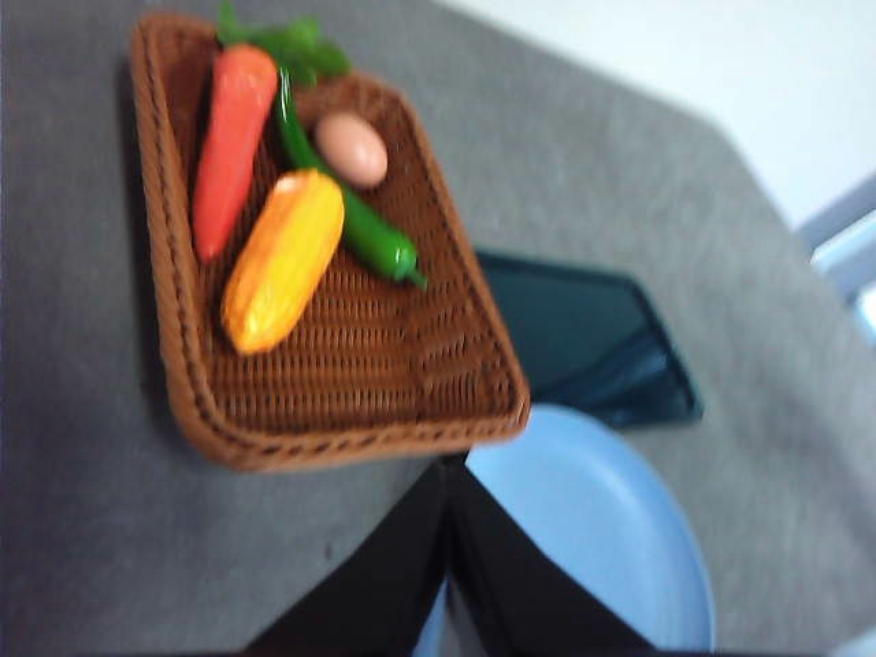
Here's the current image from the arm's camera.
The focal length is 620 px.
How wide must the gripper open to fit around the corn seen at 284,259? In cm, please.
Best guess: 4.5 centimeters.

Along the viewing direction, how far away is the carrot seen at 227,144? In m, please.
The depth is 0.365 meters.

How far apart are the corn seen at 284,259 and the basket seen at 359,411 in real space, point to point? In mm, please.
I get 98 millimeters.

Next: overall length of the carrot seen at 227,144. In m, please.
It measures roughly 0.131 meters.

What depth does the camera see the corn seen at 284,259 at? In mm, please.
Somewhere near 331 millimeters.

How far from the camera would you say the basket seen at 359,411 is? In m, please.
Its depth is about 0.363 meters.

